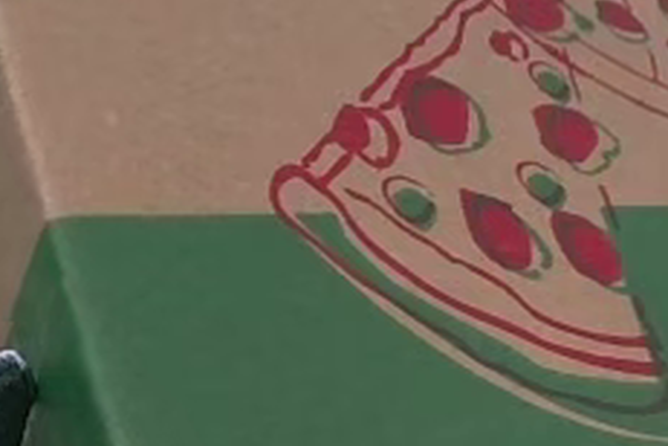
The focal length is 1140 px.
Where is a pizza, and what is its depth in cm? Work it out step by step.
Position in the image: (452, 186)
Edges: (388, 67), (641, 321)
Size in the image = √((641 − 388)² + (321 − 67)²) = 359 px
Physical size ≈ 4.3 cm
Distance from the camera = focal length × physical size ÷ size in the image = 1140 × 4.3 ÷ 359 = 13.7 cm
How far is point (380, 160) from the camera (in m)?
0.13
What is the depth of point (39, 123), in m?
0.10
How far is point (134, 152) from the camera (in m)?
0.11
